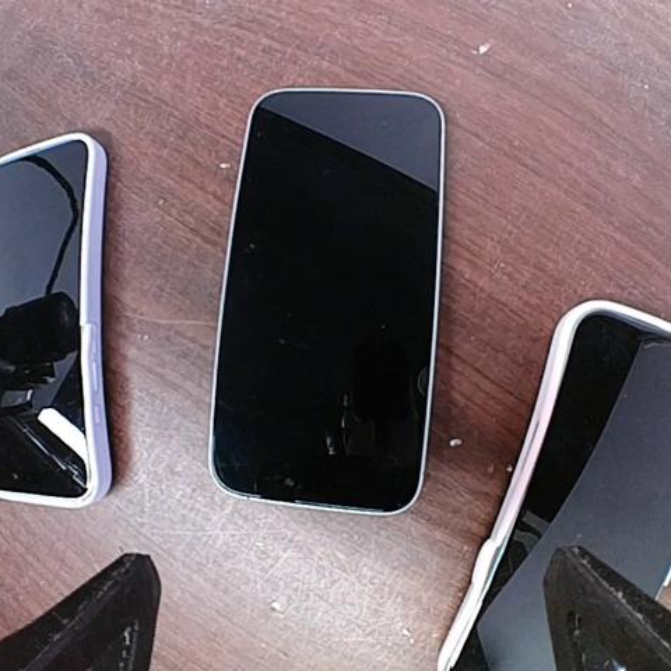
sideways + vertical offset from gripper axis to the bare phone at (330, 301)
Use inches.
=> left: 0.2 inches; up: 1.4 inches
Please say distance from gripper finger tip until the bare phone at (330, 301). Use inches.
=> 3.5 inches
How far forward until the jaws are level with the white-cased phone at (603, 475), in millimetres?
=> 46 millimetres
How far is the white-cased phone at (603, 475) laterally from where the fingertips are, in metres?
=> right: 0.086 metres
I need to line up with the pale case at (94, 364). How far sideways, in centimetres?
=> left: 9.3 centimetres
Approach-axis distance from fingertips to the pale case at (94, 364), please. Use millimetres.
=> 77 millimetres
